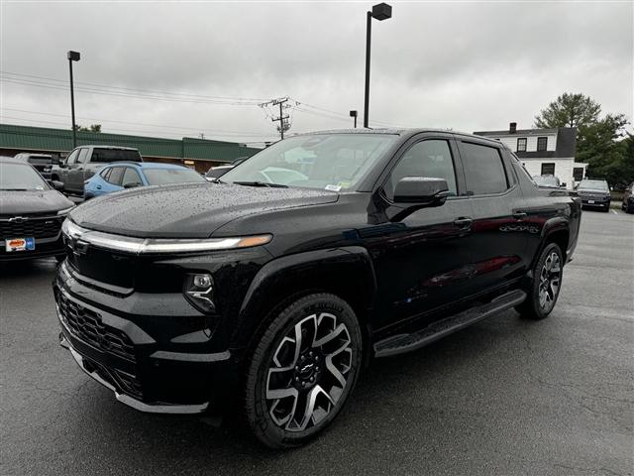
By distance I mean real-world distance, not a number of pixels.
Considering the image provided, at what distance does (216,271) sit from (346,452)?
4.03ft

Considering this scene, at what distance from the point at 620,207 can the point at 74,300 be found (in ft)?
111

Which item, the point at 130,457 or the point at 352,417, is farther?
the point at 352,417

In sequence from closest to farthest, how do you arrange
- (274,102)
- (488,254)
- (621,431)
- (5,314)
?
1. (621,431)
2. (488,254)
3. (5,314)
4. (274,102)

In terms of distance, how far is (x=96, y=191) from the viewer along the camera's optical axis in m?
10.9

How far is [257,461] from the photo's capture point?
2.32m

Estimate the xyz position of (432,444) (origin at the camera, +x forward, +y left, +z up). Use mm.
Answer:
(2510, -637, -1140)

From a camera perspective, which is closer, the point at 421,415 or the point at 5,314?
the point at 421,415

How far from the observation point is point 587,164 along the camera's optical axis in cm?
5103

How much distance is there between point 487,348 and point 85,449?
3124mm

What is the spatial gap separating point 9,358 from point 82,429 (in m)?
1.36

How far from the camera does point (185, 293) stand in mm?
2021

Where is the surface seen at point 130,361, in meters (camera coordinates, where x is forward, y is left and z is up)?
(2.03, 0.83, -0.55)

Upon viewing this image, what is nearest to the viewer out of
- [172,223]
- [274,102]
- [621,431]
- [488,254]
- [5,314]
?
[172,223]

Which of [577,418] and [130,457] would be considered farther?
[577,418]

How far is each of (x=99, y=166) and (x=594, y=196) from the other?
2297 cm

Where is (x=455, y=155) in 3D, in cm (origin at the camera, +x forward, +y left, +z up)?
(354, -107, 64)

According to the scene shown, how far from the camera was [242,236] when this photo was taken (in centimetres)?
211

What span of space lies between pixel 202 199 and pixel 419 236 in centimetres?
136

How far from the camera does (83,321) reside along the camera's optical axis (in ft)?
7.49

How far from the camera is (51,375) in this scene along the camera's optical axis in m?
3.19

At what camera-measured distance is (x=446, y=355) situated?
3754 mm

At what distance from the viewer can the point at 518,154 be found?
1726 inches
